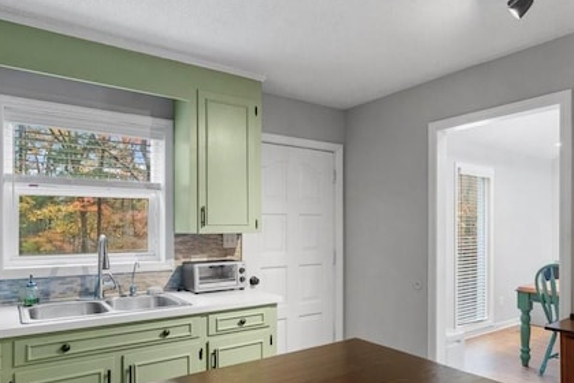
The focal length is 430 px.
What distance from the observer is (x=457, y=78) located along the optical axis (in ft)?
10.3

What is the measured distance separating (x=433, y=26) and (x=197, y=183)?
1700 mm

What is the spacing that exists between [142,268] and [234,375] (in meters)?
1.61

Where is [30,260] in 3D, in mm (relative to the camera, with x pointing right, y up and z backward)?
(-1527, -415, -2521)

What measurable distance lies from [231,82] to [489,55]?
172cm

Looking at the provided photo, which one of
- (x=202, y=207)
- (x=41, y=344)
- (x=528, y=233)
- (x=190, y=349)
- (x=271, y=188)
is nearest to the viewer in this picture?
(x=41, y=344)

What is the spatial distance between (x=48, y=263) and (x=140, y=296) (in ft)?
1.89

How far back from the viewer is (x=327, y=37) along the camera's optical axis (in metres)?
2.57

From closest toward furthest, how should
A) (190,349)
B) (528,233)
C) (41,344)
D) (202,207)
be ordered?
(41,344)
(190,349)
(202,207)
(528,233)

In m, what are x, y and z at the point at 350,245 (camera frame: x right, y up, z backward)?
(0.60, -0.51, -3.98)

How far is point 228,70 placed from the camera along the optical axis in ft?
9.92

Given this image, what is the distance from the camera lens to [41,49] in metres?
2.34

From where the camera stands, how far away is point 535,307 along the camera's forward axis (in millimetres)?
5551

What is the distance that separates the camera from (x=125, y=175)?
2910 mm

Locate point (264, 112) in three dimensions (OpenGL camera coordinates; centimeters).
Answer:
(-19, 65, -361)

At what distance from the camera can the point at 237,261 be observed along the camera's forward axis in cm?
318

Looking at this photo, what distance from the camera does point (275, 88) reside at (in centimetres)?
350

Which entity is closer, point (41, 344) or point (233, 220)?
point (41, 344)

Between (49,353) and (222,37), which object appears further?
(222,37)

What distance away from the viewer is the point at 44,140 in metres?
2.64

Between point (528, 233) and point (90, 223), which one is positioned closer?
point (90, 223)

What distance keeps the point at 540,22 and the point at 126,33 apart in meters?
2.29

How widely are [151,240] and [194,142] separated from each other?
2.50 ft
